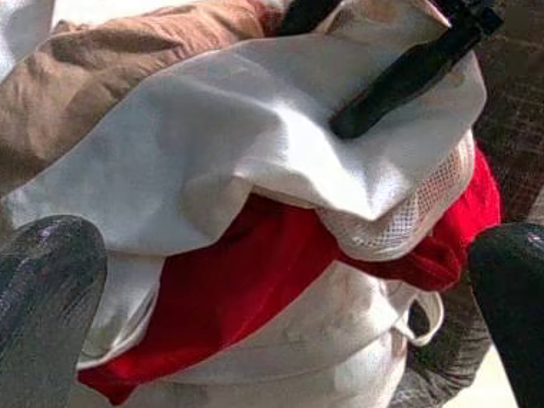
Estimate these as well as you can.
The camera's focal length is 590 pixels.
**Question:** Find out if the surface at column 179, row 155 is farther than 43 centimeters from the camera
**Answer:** no

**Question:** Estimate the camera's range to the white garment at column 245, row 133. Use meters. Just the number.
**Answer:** 0.266

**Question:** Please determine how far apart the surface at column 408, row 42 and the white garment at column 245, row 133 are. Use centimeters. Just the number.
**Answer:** 9.7

